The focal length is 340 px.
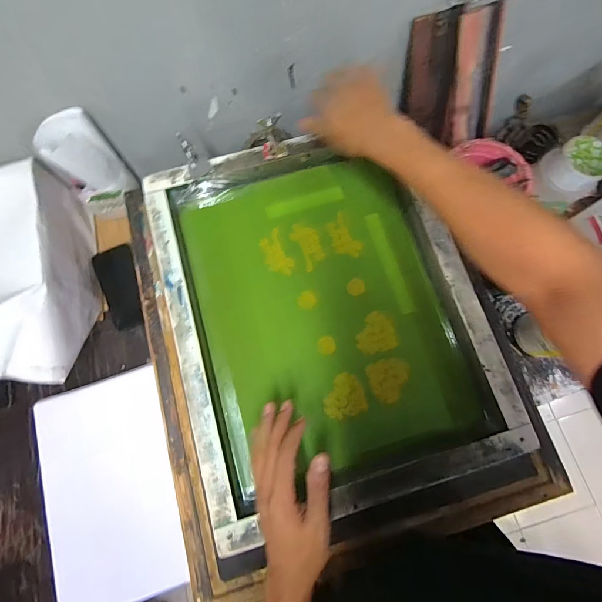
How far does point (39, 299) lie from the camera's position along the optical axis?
0.504 metres

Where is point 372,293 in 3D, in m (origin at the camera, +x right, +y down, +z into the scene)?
(0.105, -0.013, 0.506)

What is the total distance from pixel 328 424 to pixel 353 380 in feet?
0.227

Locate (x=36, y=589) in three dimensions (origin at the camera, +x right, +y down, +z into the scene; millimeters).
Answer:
(-427, 462, 561)

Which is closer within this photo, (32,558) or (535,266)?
(535,266)

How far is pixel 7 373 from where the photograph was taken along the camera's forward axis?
1.600ft

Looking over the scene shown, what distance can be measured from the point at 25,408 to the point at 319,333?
565 mm

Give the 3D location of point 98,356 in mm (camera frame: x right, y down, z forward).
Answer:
(-386, 103, 642)

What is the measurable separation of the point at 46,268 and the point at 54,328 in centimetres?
9.3

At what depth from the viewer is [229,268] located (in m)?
0.510

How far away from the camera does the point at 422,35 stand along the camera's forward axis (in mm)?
514

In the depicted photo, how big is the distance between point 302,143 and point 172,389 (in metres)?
0.407

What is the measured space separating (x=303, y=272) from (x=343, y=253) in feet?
0.226

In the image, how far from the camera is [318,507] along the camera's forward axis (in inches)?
13.22

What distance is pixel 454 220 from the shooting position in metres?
0.329

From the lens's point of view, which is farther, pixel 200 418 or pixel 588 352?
pixel 200 418

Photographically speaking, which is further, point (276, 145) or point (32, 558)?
point (32, 558)

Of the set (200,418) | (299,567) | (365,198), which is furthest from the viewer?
(365,198)

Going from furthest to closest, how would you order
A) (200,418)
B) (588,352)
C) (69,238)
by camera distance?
1. (69,238)
2. (200,418)
3. (588,352)

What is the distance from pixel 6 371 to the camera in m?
0.487

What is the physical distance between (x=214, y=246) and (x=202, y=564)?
1.379 feet

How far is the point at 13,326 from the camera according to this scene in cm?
49.2

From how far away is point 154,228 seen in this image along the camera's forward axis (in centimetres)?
47.3
